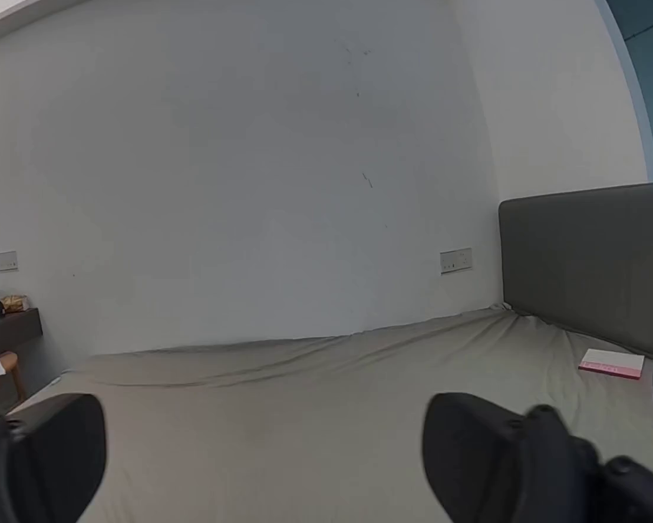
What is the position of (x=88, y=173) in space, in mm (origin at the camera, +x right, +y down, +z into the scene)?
(-1044, -392, 1187)

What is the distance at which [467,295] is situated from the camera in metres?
1.541

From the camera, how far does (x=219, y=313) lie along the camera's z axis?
135.1 cm

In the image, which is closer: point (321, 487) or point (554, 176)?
point (321, 487)

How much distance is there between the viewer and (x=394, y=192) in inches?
56.61

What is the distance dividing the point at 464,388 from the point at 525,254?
77.0cm

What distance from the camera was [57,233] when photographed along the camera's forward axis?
46.52 inches

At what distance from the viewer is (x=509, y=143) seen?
4.521ft

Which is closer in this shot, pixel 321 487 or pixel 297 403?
pixel 321 487

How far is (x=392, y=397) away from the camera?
884 mm

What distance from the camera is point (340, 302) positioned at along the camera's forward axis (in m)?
1.435

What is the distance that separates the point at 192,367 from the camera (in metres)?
1.149

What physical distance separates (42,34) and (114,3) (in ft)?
1.477

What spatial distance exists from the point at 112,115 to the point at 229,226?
757mm

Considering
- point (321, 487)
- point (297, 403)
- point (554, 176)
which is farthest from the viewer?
point (554, 176)

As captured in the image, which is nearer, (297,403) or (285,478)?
(285,478)

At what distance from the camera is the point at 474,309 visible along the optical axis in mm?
1556

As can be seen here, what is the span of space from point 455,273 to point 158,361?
4.484 feet

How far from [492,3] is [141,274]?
6.679 feet

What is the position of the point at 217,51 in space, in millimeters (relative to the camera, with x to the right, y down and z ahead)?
(-454, -943, 1242)

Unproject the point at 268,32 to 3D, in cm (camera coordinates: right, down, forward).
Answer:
(-22.5, -104.7, 127.4)

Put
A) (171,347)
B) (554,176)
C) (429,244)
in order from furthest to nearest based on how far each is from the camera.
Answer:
(429,244) > (171,347) > (554,176)

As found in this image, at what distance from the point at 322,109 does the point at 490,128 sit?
852 mm
